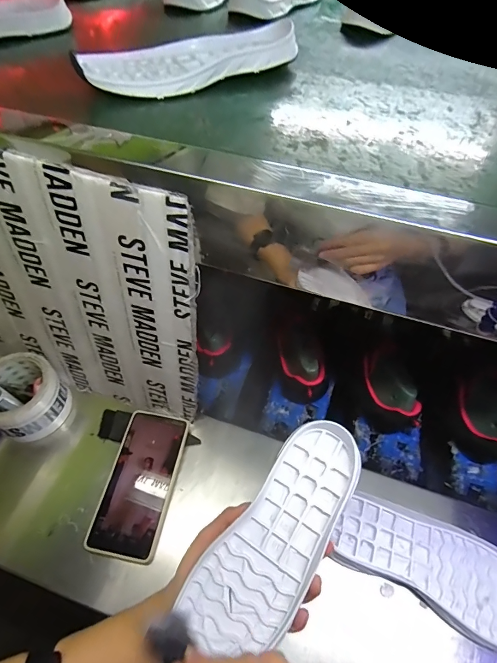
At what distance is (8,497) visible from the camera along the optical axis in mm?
635

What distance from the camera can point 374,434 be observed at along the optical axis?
552mm

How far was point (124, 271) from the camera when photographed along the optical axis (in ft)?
1.125

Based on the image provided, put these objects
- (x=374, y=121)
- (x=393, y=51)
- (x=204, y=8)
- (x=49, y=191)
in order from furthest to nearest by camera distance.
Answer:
(x=204, y=8) → (x=393, y=51) → (x=374, y=121) → (x=49, y=191)

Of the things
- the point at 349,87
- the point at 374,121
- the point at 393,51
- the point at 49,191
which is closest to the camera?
the point at 49,191

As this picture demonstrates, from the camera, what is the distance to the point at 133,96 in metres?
0.357

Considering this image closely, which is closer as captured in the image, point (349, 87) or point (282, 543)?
point (282, 543)

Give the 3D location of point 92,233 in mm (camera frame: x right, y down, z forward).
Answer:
(-141, -88, 325)

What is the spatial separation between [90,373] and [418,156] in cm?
46.4

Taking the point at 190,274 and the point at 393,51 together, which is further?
the point at 393,51

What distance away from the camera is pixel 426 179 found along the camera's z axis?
0.287 metres

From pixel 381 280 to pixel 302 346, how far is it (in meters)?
0.296

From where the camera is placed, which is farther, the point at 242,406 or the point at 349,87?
the point at 242,406

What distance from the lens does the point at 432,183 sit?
284mm

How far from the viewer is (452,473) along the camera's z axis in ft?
1.695

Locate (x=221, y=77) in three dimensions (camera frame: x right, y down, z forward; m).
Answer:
(-0.029, -0.271, 0.384)

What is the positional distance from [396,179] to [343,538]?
385 millimetres

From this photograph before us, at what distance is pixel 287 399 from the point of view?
0.572 m

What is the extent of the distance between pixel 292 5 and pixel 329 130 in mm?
398

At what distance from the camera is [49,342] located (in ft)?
1.561

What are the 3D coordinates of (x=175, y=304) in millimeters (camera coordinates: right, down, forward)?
(-71, -27, 352)

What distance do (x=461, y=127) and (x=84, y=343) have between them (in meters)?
0.476

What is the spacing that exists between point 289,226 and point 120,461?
514 mm
